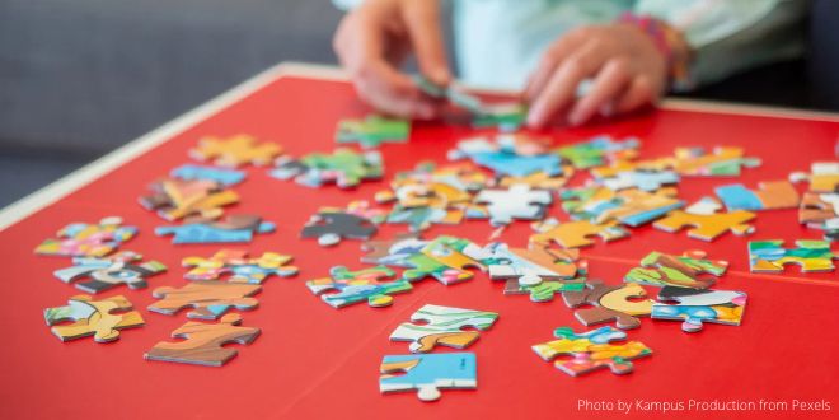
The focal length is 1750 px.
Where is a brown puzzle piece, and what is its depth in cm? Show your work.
Location: (204, 343)
Edges: (144, 357), (258, 329)
Apparent span = √((258 − 144)² + (357 − 329)²) = 117 px
Actual span ≈ 4.7 cm
Depth = focal length × actual span ÷ apparent span = 1750 × 4.7 ÷ 117 = 70.3 cm
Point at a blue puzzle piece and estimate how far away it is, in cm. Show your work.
Location: (211, 233)
Edges: (155, 233), (275, 228)
Apparent span = √((275 − 155)² + (233 − 228)²) = 120 px
Actual span ≈ 5.5 cm
Depth = focal length × actual span ÷ apparent span = 1750 × 5.5 ÷ 120 = 80.2 cm
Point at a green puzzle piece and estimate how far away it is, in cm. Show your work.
Location: (373, 131)
Edges: (336, 133), (409, 130)
Apparent span = √((409 − 336)² + (133 − 130)²) = 73 px
Actual span ≈ 4.1 cm
Depth = focal length × actual span ÷ apparent span = 1750 × 4.1 ÷ 73 = 98.3 cm
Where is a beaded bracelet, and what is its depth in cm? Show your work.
Location: (664, 46)
Edges: (628, 12), (689, 85)
Apparent span = √((689 − 628)² + (85 − 12)²) = 95 px
Actual span ≈ 5.9 cm
Depth = focal length × actual span ÷ apparent span = 1750 × 5.9 ÷ 95 = 108.7 cm
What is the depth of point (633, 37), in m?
1.033
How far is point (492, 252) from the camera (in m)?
0.777
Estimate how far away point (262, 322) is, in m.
0.722
